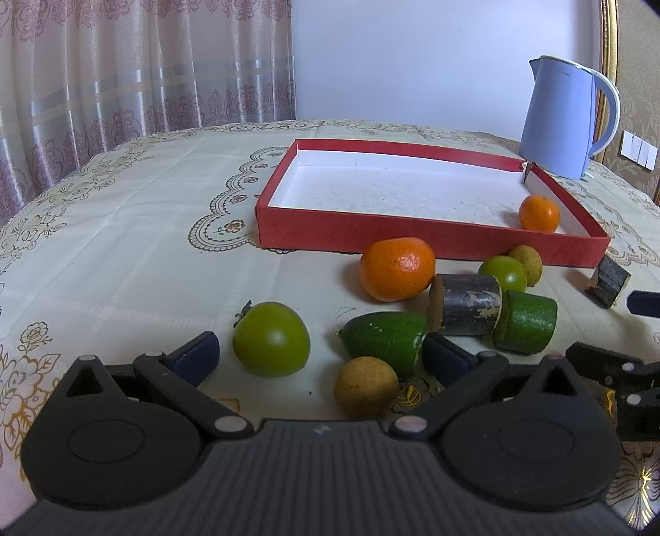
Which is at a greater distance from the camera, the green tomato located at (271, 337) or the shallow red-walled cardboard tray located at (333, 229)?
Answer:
The shallow red-walled cardboard tray.
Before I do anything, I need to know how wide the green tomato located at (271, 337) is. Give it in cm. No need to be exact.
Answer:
4 cm.
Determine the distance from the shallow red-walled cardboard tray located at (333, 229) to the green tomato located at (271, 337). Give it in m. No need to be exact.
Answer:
0.10 m.
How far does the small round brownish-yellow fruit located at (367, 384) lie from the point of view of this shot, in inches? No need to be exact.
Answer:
4 in.
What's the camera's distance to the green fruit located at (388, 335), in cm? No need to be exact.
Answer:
13 cm.
